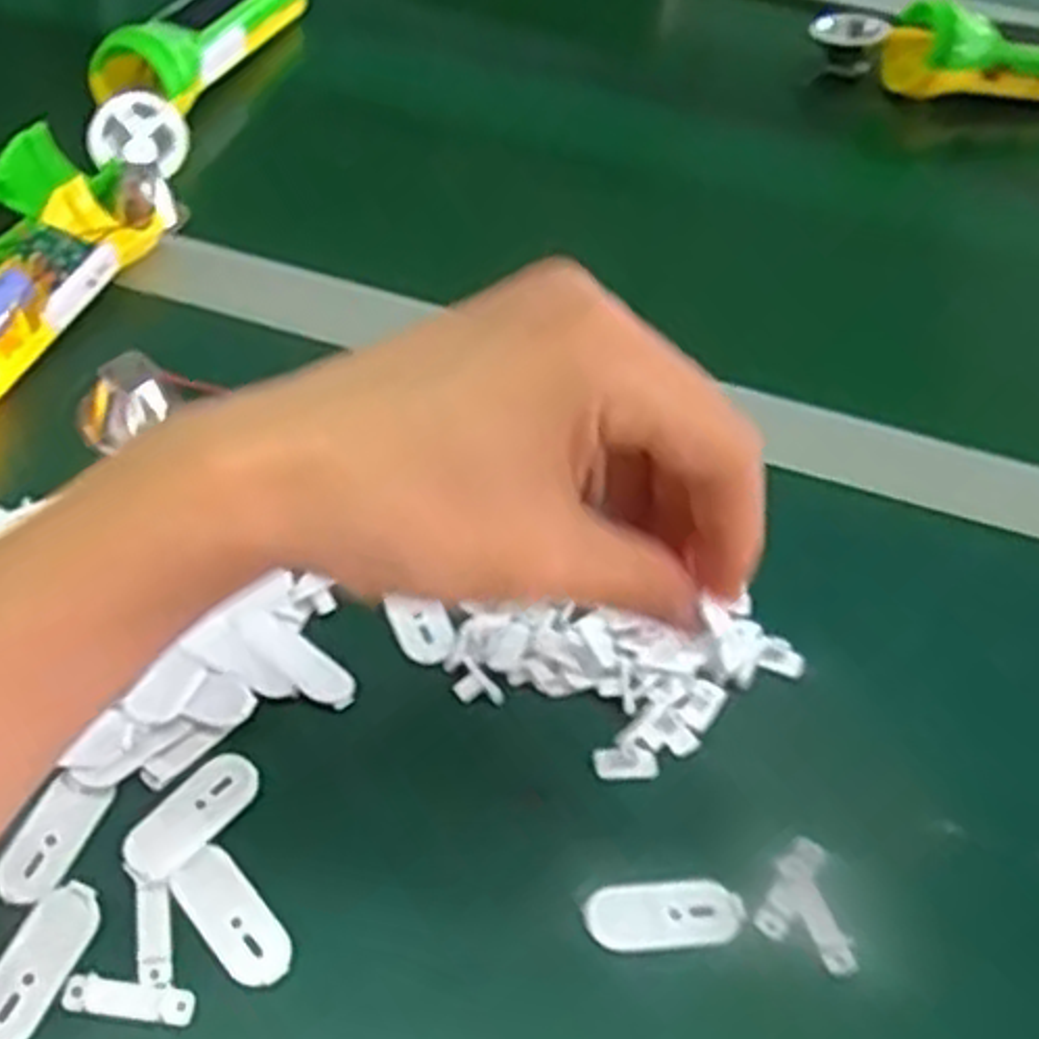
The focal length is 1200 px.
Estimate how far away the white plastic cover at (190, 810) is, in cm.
38.1
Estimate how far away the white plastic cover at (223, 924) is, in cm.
36.8
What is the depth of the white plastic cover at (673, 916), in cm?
37.4
